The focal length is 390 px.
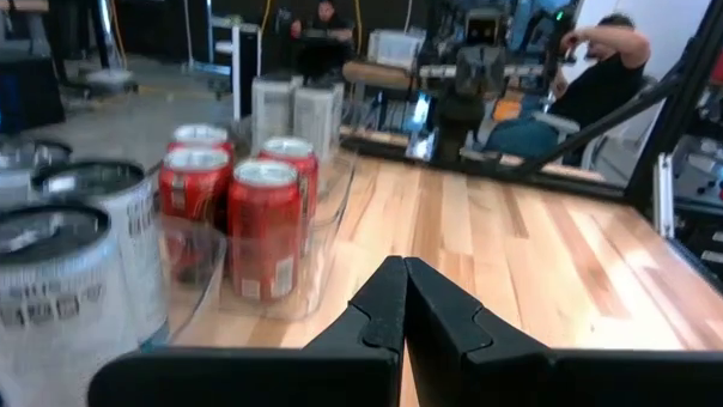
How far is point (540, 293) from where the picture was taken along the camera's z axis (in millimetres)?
412

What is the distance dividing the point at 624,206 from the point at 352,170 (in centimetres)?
47.2

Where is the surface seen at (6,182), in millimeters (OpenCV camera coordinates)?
(-198, -12, 218)

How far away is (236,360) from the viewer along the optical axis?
0.035 metres

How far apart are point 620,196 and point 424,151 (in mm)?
360

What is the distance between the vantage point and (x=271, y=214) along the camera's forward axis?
0.331 metres

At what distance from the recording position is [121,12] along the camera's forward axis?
3.627m

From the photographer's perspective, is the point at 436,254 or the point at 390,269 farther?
the point at 436,254

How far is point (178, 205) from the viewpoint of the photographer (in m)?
0.338

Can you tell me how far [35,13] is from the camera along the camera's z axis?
281.2cm

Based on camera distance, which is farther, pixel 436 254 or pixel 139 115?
pixel 139 115

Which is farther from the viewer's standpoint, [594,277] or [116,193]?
[594,277]

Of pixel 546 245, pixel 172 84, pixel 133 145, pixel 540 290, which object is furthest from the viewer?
pixel 172 84

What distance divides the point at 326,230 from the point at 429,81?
0.878 ft

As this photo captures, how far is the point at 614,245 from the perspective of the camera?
1.719ft

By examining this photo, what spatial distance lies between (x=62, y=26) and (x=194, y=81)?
108.4cm

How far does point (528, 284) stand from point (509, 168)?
1.054ft

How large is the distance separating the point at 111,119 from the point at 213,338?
121.47 inches

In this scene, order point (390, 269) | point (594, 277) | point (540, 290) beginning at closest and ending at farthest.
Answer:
1. point (390, 269)
2. point (540, 290)
3. point (594, 277)

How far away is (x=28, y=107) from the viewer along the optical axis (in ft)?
8.858

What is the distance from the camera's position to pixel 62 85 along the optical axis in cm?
316.9

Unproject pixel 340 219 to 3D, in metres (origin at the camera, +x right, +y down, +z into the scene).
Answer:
(-0.026, 0.020, 0.487)

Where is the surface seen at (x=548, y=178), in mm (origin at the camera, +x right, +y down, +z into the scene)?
(341, -45, 697)
